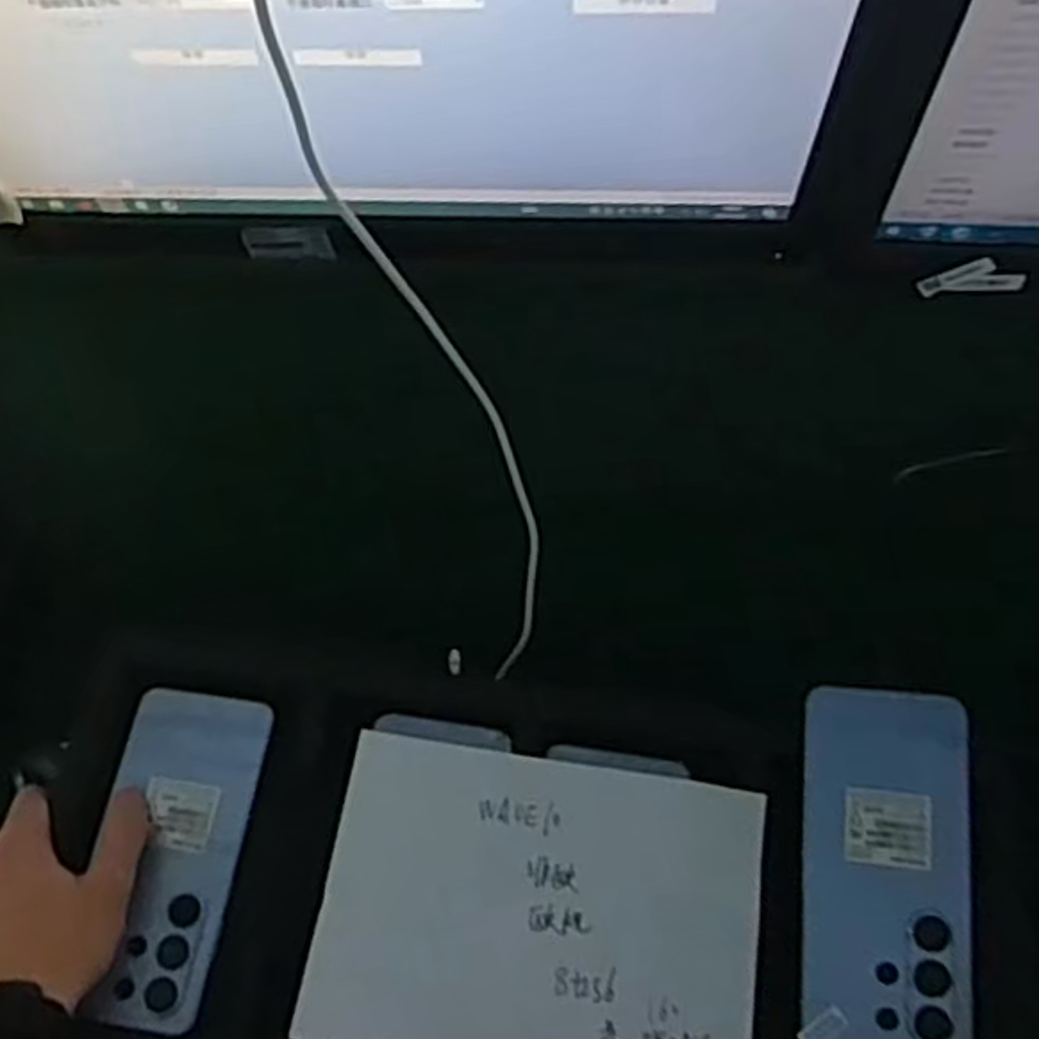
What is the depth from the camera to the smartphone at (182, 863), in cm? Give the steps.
Opposite edges: (208, 695), (125, 1030)
True size across the view: about 17.8 cm
Size in pixels = sqrt((208 - 125)^2 + (1030 - 695)^2) = 345 px
Focal length: about 1070 px
Distance from the camera = focal length * true size / size in pixels = 1070 * 17.8 / 345 = 55.2 cm
